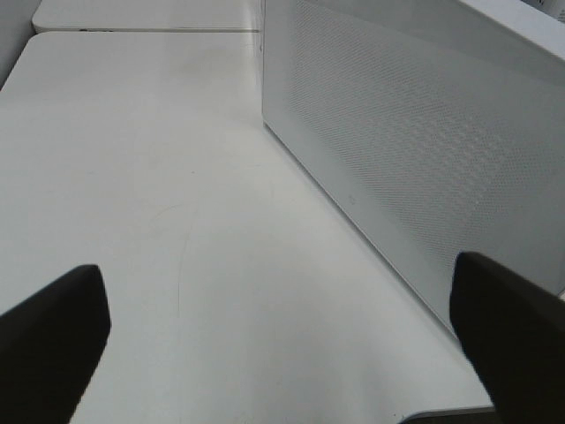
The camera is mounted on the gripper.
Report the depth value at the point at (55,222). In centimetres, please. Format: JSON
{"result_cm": 44}
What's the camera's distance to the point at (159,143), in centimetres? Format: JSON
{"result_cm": 52}
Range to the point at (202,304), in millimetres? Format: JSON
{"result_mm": 388}
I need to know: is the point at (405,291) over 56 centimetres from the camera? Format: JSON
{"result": false}
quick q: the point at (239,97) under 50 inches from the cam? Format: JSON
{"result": true}
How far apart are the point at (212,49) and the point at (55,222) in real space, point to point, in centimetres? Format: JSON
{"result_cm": 35}
